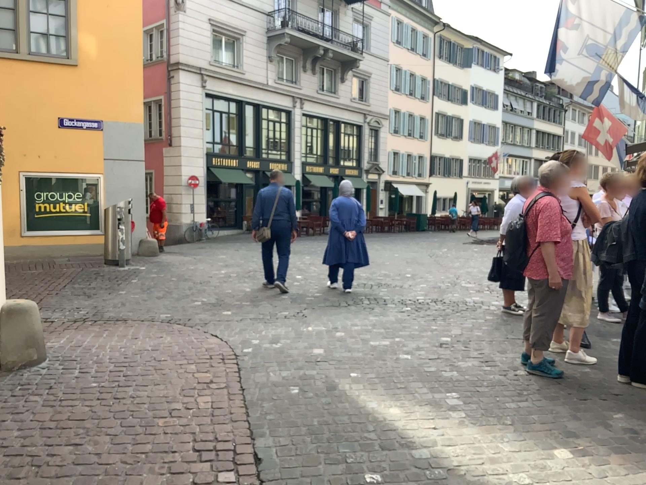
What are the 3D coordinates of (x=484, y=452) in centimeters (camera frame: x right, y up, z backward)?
(87, -109, -281)

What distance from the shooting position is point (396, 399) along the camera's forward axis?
354 centimetres

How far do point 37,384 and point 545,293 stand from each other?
364 cm

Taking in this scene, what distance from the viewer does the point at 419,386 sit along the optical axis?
375 centimetres

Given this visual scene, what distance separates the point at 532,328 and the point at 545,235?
28.6 inches

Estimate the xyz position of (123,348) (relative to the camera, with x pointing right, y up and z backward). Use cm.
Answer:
(-164, -89, -457)

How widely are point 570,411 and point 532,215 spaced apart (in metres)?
1.40

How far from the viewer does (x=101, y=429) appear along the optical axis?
10.1ft

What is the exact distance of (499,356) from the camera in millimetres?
4352

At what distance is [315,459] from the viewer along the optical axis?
9.15 feet

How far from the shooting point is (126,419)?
3.23 m

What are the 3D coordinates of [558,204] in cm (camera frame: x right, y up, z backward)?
(172, 27, -388)

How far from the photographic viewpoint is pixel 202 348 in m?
4.67

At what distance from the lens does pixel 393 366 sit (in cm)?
418

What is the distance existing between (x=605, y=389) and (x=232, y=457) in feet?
8.35

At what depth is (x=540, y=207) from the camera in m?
3.87
